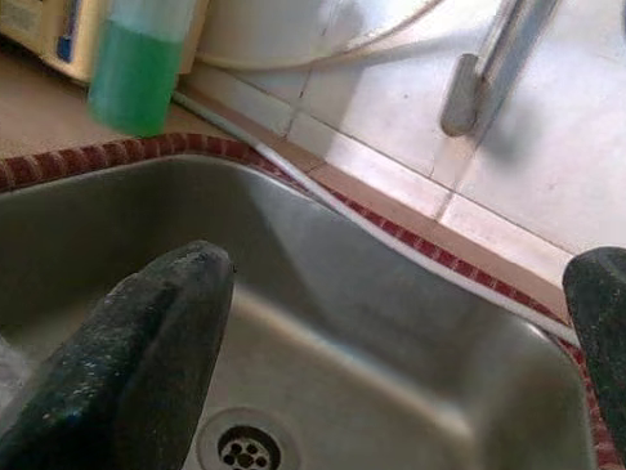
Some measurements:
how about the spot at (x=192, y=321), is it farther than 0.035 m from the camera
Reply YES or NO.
YES
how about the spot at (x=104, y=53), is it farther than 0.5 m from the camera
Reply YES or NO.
NO
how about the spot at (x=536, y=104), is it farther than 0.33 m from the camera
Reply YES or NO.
YES
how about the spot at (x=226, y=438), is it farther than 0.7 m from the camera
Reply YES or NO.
NO
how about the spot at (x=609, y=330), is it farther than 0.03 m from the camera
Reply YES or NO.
YES
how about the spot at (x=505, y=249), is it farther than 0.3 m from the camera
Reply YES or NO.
YES
